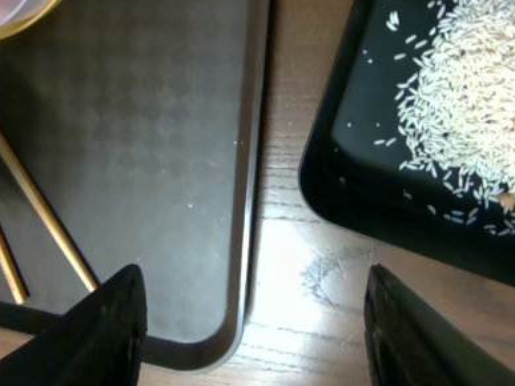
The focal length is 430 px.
The lateral shift required before the jaws line up with the black tray at column 353, row 180 is 6 cm to the right.
In the pointing direction, the distance still to close between the jaws and the black tray at column 353, row 180 is 15 cm.
